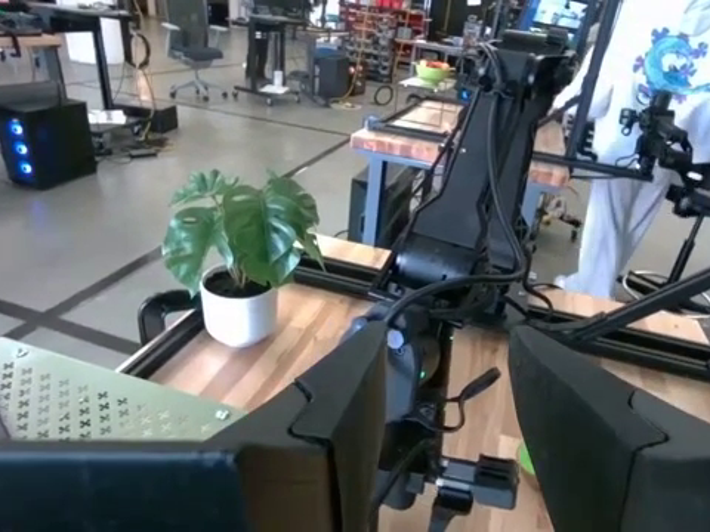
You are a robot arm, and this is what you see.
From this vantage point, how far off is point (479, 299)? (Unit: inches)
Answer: 13.9 in
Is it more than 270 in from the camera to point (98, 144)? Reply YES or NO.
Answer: NO
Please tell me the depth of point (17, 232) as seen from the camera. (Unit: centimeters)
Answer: 277.4 cm
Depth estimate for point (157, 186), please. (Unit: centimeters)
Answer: 348.9 cm
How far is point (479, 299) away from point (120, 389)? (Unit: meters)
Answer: 0.268 m
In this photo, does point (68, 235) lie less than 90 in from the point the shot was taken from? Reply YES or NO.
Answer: NO
